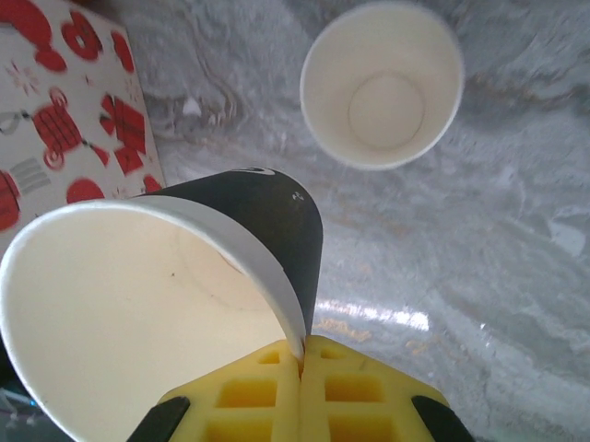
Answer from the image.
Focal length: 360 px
Ignoring left-right and up-down, how far ahead of the fingers along the tool axis is the bag seen at x=55, y=101 (metres)?
=> About 0.217 m
fingertips to the takeout coffee seen at x=267, y=221, forward component along the gripper's pointing direction only (metres)?
=> About 0.021 m
Give the horizontal offset in the image from the fingertips to the takeout coffee seen at x=267, y=221. Answer in metres.
=> Left by 0.009 m
Gripper-to-bag seen at x=55, y=101 alignment offset, please. Answer in metres.
=> Left by 0.184 m, then up by 0.039 m
Relative to the claw's center line in the wrist camera, how far up or down is the takeout coffee seen at x=267, y=221 (metres)?
=> Up by 0.029 m
